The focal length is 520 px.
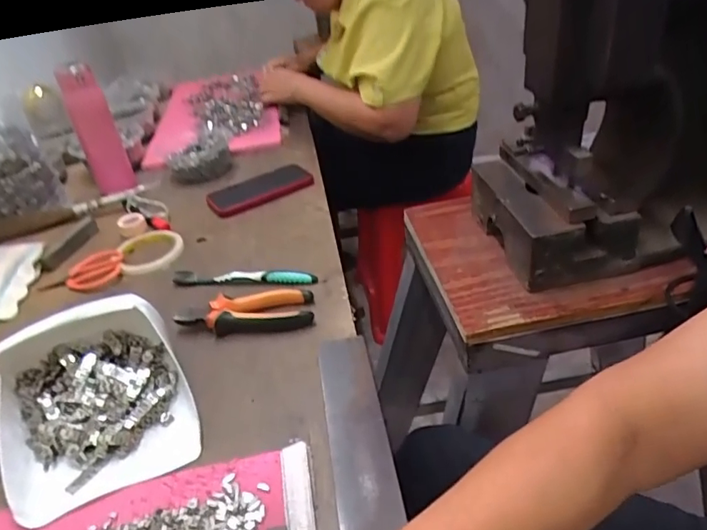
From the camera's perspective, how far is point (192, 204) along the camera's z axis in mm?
850

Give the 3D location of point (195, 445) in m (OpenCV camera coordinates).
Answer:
(-0.138, 0.158, 0.454)

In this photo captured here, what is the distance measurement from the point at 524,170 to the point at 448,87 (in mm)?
555

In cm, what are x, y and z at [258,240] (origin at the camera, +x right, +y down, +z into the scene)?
(-13.3, -3.5, 72.9)

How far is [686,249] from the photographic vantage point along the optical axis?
0.631 metres

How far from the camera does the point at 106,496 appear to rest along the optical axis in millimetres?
417

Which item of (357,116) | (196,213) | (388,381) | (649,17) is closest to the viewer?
(649,17)

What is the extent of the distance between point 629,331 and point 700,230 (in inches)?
6.12

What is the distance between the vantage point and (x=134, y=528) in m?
0.385

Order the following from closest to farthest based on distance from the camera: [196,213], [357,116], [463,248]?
1. [463,248]
2. [196,213]
3. [357,116]

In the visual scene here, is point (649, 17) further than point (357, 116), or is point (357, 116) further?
point (357, 116)

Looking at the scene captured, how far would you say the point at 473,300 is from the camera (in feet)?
2.055

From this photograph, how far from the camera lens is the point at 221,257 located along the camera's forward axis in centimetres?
70.6

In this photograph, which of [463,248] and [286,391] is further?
[463,248]

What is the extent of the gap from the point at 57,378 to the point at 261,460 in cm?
21.6

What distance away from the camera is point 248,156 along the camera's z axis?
1.001 meters

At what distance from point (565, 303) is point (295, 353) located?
312mm

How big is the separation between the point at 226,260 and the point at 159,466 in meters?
0.314

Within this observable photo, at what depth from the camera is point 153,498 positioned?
41.0 cm

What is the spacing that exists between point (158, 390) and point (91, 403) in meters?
0.058

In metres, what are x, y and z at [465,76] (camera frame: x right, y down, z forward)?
(0.270, -0.453, 1.248)

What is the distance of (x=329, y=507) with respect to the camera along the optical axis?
1.306ft
